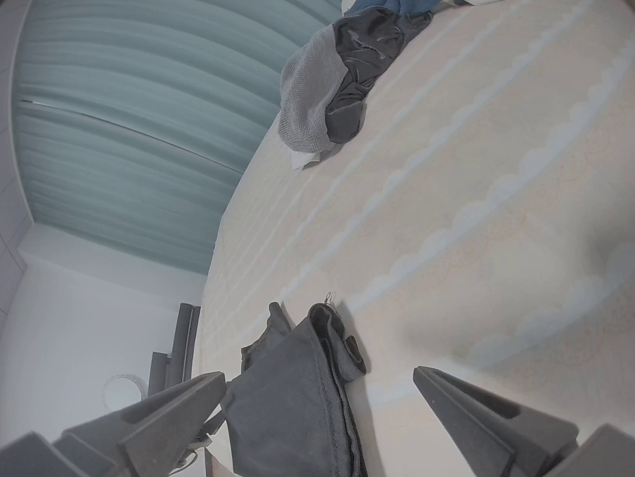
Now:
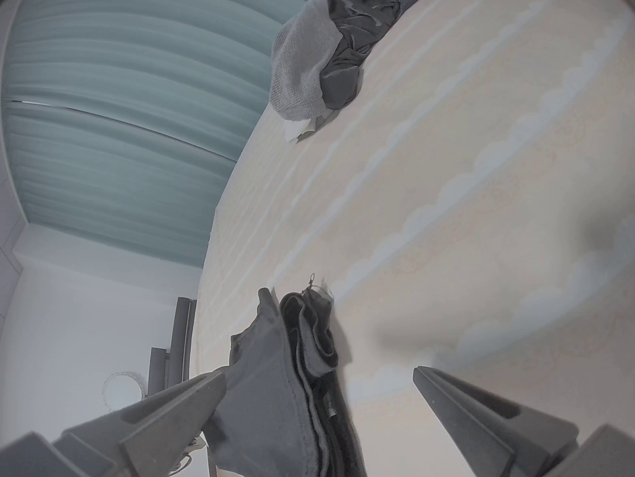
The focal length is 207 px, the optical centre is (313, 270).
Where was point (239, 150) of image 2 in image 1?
[245, 162]
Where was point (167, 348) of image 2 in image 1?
[168, 353]
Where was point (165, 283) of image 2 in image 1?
[169, 289]
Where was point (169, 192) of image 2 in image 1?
[175, 200]
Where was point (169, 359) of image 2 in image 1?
[170, 364]
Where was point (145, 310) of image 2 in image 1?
[148, 315]
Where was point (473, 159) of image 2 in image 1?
[454, 216]
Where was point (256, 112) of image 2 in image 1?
[262, 126]
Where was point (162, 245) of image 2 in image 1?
[167, 251]
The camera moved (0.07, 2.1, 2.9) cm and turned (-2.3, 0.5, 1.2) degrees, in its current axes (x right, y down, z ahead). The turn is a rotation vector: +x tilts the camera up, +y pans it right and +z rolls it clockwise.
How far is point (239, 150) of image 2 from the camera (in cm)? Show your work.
Same point in image 1: (245, 162)
Lens distortion: too large to triangulate
Depth by eye ≈ 139.6 cm
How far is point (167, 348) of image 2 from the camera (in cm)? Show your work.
Same point in image 1: (168, 353)
Lens distortion: too large to triangulate
Depth by eye ≈ 213.4 cm
